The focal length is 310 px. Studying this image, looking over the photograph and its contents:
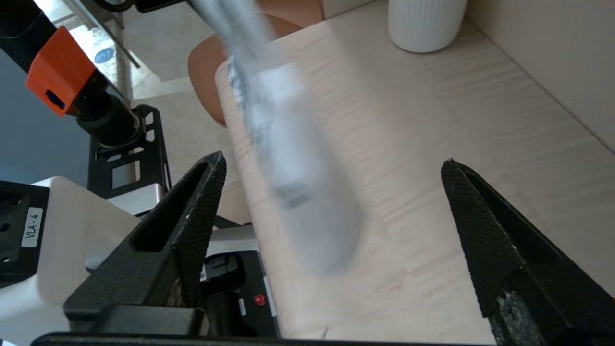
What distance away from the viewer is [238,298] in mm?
870

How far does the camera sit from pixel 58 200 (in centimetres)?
32.3

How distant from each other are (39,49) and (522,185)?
2.124 feet

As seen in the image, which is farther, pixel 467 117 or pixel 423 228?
pixel 467 117

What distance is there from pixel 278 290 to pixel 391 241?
115mm

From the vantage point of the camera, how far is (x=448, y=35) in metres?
0.386

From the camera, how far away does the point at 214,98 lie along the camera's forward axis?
0.909 metres

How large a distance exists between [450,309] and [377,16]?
16.05 inches

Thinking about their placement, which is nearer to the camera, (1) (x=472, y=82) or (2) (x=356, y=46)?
(1) (x=472, y=82)

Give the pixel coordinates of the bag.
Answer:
[283,144]

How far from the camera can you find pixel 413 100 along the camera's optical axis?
37.4 centimetres

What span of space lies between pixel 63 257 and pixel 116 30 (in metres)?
2.728

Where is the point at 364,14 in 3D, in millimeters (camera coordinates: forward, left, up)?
(469, -85, 241)

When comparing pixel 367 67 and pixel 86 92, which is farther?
pixel 86 92

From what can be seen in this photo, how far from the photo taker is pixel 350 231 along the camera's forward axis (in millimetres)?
302

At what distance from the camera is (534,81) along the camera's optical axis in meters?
0.344

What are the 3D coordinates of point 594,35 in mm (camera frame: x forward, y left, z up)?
(261, -243, 117)

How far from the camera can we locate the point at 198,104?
1782mm
